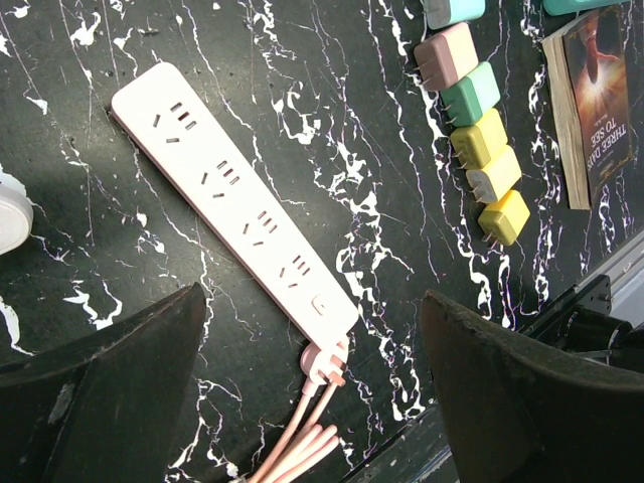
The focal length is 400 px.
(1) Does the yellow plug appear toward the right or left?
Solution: Right.
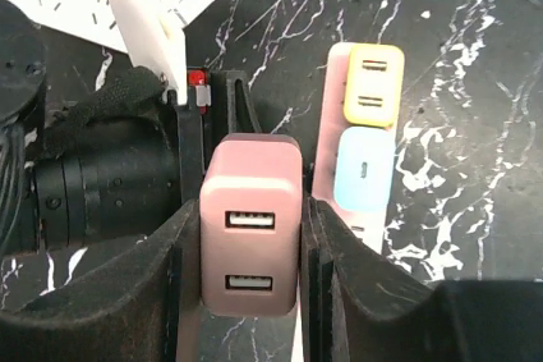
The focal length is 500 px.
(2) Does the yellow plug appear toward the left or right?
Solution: Right.
